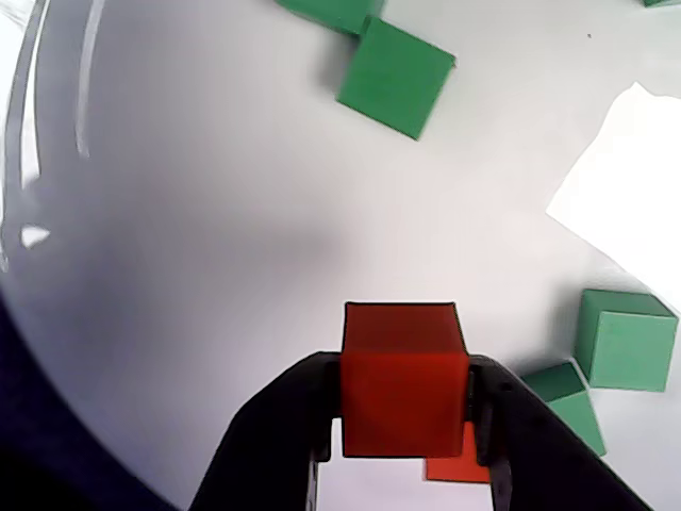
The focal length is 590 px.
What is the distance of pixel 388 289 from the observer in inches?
6.83

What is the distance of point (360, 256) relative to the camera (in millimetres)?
173

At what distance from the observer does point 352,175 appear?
6.58 inches

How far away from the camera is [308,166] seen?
16.7 centimetres

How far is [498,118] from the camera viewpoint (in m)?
0.159

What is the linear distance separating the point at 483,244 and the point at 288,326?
64 millimetres

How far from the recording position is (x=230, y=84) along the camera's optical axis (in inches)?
6.39

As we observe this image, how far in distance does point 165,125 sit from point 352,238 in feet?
0.224

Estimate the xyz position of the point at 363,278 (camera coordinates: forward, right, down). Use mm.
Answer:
(174, -6, 8)

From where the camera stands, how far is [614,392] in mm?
173

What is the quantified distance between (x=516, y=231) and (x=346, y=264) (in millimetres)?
51

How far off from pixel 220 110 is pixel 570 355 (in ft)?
0.428

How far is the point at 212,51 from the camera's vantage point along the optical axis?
161 millimetres

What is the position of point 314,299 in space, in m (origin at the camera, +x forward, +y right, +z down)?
(0.176, -0.021, 0.014)

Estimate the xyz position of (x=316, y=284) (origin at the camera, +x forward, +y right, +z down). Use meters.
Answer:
(0.175, -0.020, 0.010)

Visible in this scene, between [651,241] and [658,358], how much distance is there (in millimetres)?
36

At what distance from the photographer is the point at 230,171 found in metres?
0.169

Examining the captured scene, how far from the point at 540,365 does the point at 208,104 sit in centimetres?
12.9
